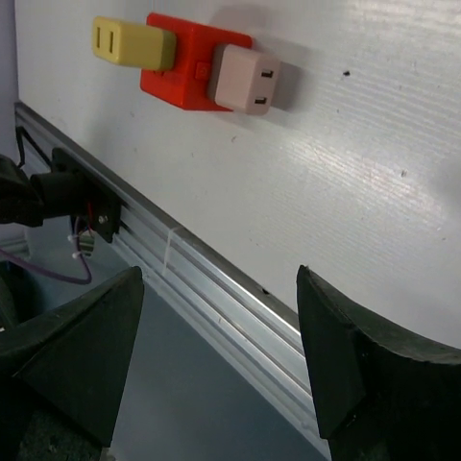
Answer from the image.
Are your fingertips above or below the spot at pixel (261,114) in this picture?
In the picture, the fingertips are below the spot at pixel (261,114).

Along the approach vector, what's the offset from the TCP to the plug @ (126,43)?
Estimated 0.162 meters.

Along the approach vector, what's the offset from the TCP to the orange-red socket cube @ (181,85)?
Estimated 0.168 meters.

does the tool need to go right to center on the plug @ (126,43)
no

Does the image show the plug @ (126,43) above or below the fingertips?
In the image, the plug @ (126,43) is above the fingertips.

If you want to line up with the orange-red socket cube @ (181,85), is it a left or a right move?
That's left.

